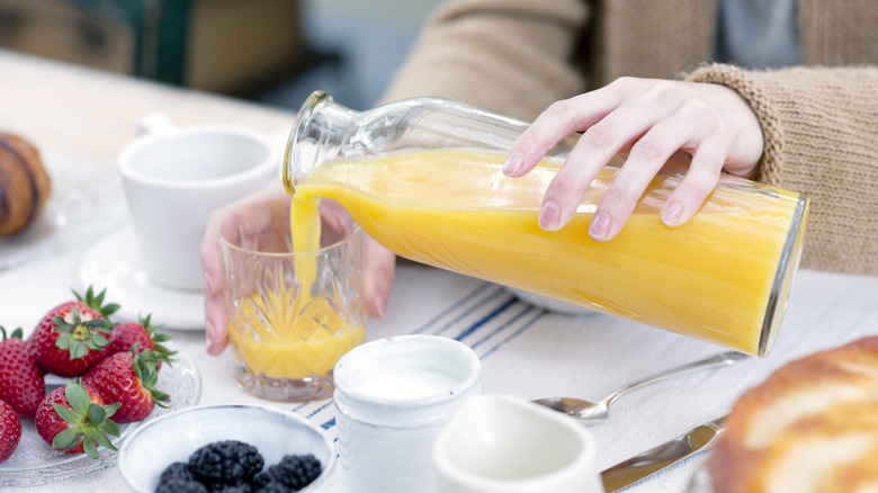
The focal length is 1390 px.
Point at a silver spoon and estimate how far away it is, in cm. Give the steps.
Pixel: (603, 405)
Edges: (534, 401), (747, 356)
Span in the image = √((747 − 534)² + (401 − 356)²) = 218 px
Physical span ≈ 10.8 cm
Distance from the camera = focal length × physical span ÷ span in the image = 1390 × 10.8 ÷ 218 = 68.9 cm
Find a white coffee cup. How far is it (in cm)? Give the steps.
Pixel: (187, 189)
Edges: (142, 261), (230, 126)
Span in the image = √((230 − 142)² + (261 − 126)²) = 161 px
Physical span ≈ 9.4 cm
Distance from the camera = focal length × physical span ÷ span in the image = 1390 × 9.4 ÷ 161 = 81.2 cm
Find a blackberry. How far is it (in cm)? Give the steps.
Pixel: (225, 463)
Edges: (189, 465), (263, 460)
Span in the image = √((263 − 189)² + (465 − 460)²) = 74 px
Physical span ≈ 3.1 cm
Distance from the camera = focal length × physical span ÷ span in the image = 1390 × 3.1 ÷ 74 = 58.2 cm
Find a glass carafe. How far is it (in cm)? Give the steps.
Pixel: (504, 240)
Edges: (288, 145), (788, 289)
Span in the image = √((788 − 288)² + (289 − 145)²) = 520 px
Physical span ≈ 24.8 cm
Distance from the camera = focal length × physical span ÷ span in the image = 1390 × 24.8 ÷ 520 = 66.3 cm
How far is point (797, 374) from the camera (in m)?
0.537
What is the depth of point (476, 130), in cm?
68.3
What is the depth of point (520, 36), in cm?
103.6
